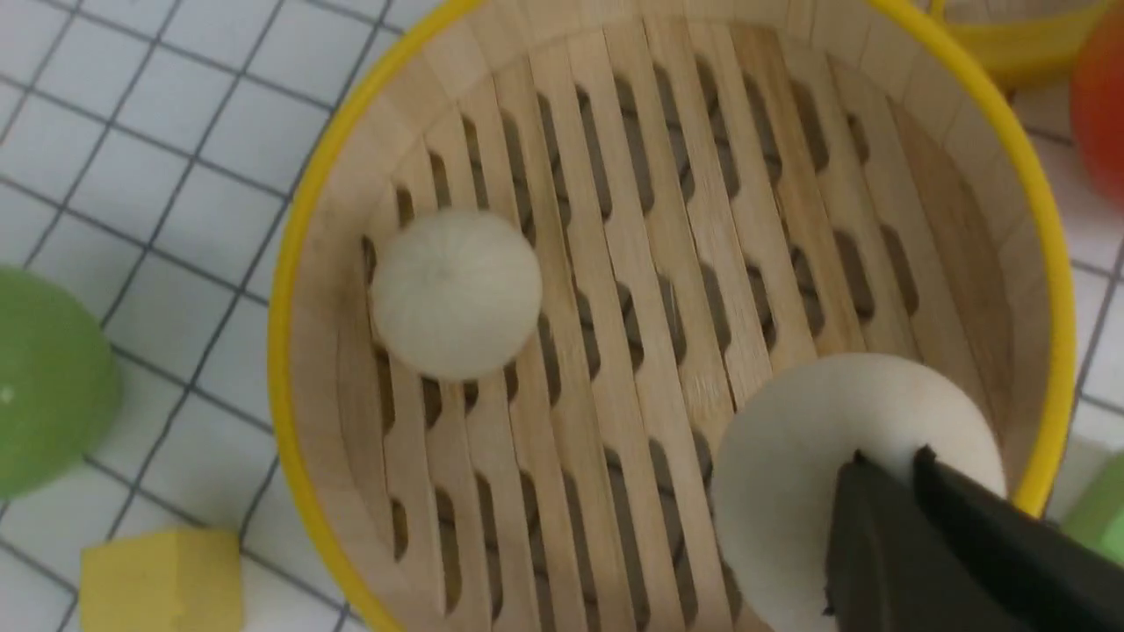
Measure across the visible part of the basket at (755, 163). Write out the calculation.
Physical size ≈ 22.5 cm
Edge pixels: (270, 316), (1073, 316)
Size in the image = 1073 - 270 = 803 px
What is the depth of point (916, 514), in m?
0.087
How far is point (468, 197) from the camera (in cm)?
28.5
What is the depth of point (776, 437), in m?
0.122
